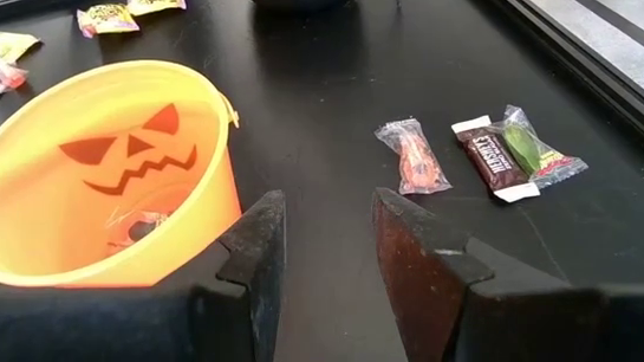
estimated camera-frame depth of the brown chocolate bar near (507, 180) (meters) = 0.28
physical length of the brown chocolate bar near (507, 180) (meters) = 0.07
